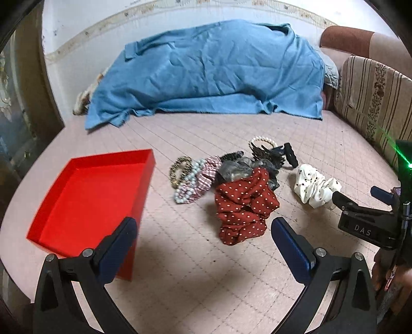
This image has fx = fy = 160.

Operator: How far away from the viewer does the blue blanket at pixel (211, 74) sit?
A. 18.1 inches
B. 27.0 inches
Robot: A.
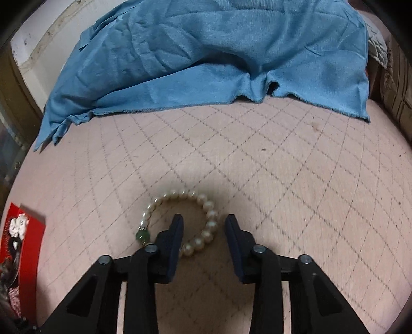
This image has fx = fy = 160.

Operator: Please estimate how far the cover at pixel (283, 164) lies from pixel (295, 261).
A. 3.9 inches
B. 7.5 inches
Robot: A.
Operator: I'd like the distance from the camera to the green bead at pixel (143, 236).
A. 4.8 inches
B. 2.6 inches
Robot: A.
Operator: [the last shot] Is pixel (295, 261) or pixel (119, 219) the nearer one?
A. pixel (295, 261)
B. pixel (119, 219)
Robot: A.
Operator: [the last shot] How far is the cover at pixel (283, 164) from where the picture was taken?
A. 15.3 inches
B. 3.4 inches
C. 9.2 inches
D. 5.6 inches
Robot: D.
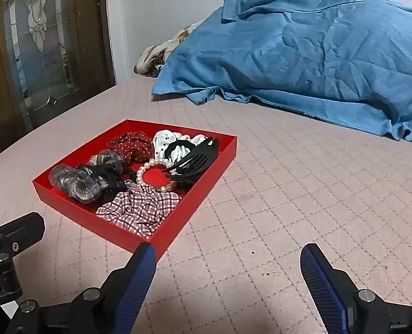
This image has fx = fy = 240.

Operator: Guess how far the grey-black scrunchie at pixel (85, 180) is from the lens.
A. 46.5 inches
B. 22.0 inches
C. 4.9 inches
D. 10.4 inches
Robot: D.
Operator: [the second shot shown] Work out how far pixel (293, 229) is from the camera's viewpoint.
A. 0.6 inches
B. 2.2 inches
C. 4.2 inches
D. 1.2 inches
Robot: C.
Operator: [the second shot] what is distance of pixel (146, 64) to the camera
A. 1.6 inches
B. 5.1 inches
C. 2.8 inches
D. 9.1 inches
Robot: D.
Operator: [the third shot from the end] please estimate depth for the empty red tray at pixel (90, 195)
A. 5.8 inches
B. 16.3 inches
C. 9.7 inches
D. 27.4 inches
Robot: C.
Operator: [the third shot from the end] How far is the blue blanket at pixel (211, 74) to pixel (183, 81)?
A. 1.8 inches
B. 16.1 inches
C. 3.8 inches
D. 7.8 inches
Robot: C.
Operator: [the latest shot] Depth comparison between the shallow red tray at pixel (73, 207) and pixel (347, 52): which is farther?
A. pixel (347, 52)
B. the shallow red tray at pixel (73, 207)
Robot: A.
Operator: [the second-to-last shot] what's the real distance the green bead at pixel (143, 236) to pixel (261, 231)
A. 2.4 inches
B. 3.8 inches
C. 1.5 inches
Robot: B.
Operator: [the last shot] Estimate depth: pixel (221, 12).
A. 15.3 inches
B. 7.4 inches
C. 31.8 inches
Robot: C.
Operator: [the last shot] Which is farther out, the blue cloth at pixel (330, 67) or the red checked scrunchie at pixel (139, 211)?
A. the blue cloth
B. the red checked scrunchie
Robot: A.
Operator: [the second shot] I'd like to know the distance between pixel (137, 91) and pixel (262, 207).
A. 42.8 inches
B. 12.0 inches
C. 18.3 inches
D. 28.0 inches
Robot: B.
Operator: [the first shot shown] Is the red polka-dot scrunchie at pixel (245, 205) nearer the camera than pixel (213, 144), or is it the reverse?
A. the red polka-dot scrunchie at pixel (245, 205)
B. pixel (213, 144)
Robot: A.
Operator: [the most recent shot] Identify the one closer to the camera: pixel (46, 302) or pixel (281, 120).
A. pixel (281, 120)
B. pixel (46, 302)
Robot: B.
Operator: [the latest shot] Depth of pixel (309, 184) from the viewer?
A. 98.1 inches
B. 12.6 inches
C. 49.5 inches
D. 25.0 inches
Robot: B.
